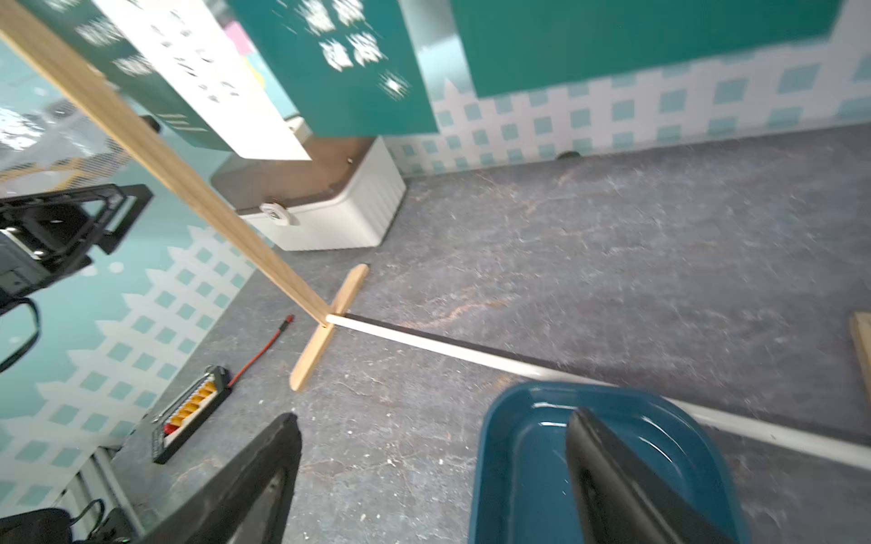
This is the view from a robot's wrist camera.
- gripper move to the blue tray seen at 524,508 (L/R, U/D, F/B): 81 millimetres right, 219 millimetres down, 92 millimetres forward
- left/right shift for the wooden post seen at 89,84: 287 millimetres left
- gripper advance to level with the wooden post seen at 89,84: 221 millimetres
